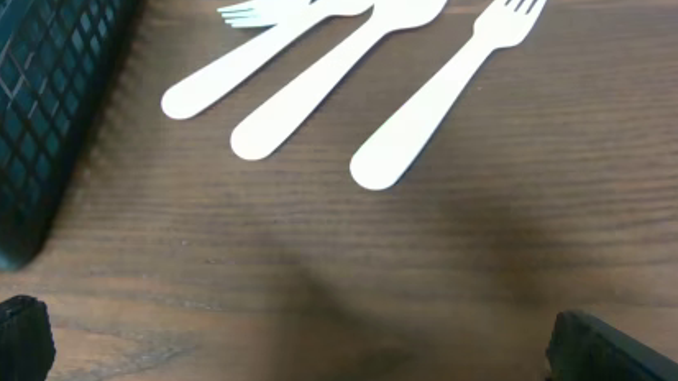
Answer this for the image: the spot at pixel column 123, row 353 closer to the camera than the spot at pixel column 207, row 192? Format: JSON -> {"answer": true}
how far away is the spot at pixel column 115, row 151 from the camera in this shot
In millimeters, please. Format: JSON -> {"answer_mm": 249}
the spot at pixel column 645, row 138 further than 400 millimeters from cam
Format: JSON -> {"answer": false}
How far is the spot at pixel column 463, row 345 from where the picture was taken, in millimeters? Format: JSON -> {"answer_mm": 203}
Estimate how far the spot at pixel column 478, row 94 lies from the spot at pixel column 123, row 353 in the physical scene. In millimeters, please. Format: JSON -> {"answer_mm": 196}
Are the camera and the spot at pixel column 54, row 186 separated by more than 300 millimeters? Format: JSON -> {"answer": false}
